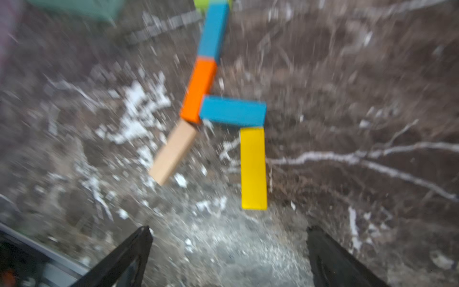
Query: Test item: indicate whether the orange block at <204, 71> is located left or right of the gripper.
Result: Left for the orange block at <204, 71>.
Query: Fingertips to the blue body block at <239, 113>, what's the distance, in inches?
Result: Around 5.7 in, I'd say.
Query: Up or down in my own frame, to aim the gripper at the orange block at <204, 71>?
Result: It's up in the gripper's frame.
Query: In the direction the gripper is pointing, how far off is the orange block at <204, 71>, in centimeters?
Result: 18.9 cm in the pointing direction.
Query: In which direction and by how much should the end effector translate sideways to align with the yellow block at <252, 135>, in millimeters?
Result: 29 mm right, roughly.
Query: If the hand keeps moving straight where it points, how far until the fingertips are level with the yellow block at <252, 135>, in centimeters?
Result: Around 12.2 cm to go.
